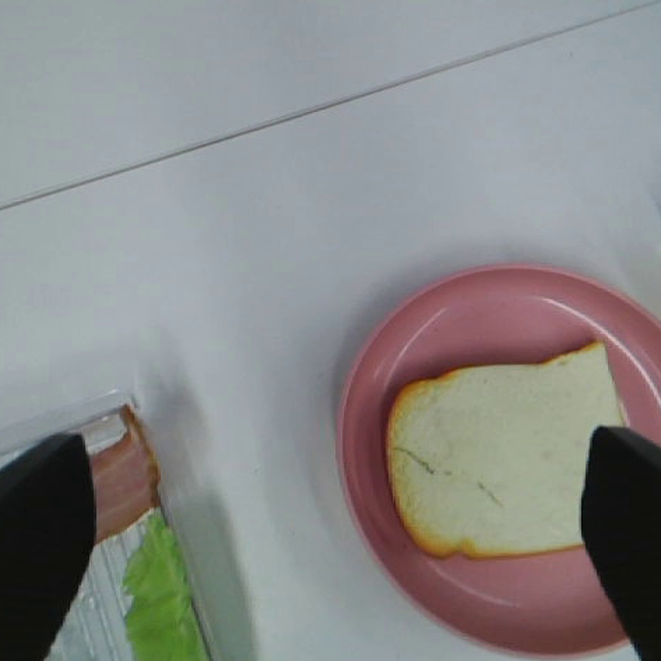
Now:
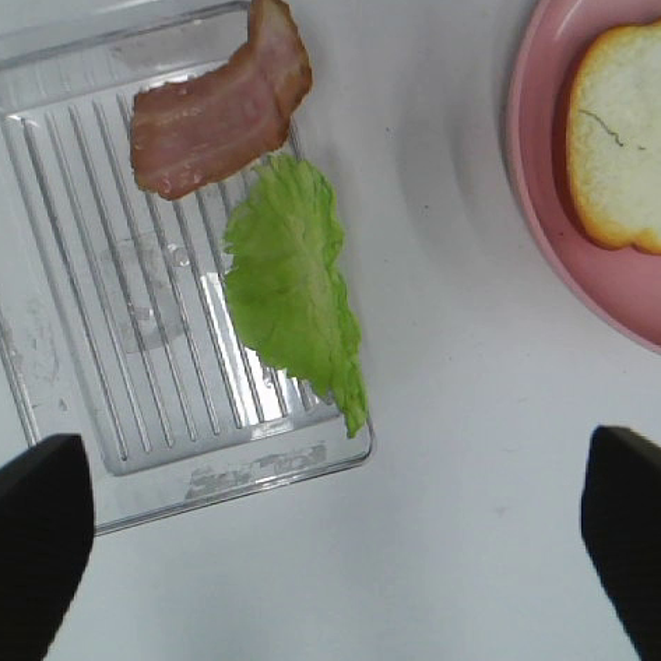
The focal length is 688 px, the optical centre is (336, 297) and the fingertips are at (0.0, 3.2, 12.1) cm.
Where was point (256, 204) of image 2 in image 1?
[147, 551]
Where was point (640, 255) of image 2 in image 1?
[467, 561]
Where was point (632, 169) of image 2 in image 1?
[444, 490]
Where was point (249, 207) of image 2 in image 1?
[142, 554]
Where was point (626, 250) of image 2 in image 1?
[455, 558]
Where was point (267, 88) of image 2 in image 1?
[138, 472]
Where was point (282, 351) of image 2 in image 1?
out of view
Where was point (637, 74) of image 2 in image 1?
[434, 416]
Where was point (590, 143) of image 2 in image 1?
[407, 473]
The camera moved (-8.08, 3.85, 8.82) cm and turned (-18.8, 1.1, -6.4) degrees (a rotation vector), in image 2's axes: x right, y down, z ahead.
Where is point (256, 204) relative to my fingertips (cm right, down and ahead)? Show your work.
In image 1: (147, 551)
Lens distortion: small
With the camera's turn undone = (147, 551) rotated by (18.8, -1.1, 6.4) degrees = (130, 294)
Disparity in x = 130 − 256 = -126 px
Pixels from centre = 130 − 336 = -206 px
Depth = (focal length × move right − pixels from centre × move ahead) ÷ disparity = (688 × (-8.08) − (-206) × 8.82) ÷ (-126) = (-5559.04 − (-1816.92)) ÷ (-126) = -3742.12 ÷ (-126) = 29.7 cm
Right of the camera = (x − centre x) × depth ÷ focal length = (256 − 336) × 29.7 ÷ 688 = -3.5 cm
Down from the camera = (y − centre y) × depth ÷ focal length = (204 − 297) × 29.7 ÷ 688 = -4.0 cm
Offset = (right, down, depth) − fingertips = (-3.5, -4.0, 29.7) − (0.0, 3.2, 12.1) = (-3.5, -7.2, 17.6) cm
Would the fingertips close on that exact spot? no
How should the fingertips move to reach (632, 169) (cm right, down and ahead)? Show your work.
In image 1: (444, 490)
Lens distortion: small
With the camera's turn undone = (444, 490) rotated by (18.8, -1.1, 6.4) degrees = (418, 269)
Disparity in x = 418 − 632 = -214 px
Pixels from centre = 418 − 336 = 82 px
Depth = (focal length × move right − pixels from centre × move ahead) ÷ disparity = (688 × (-8.08) − 82 × 8.82) ÷ (-214) = (-5559.04 − 723.24) ÷ (-214) = -6282.28 ÷ (-214) = 29.4 cm
Right of the camera = (x − centre x) × depth ÷ focal length = (632 − 336) × 29.4 ÷ 688 = 12.6 cm
Down from the camera = (y − centre y) × depth ÷ focal length = (169 − 297) × 29.4 ÷ 688 = -5.5 cm
Offset = (right, down, depth) − fingertips = (12.6, -5.5, 29.4) − (0.0, 3.2, 12.1) = (12.6, -8.7, 17.3) cm
Would the fingertips close on that exact spot? no
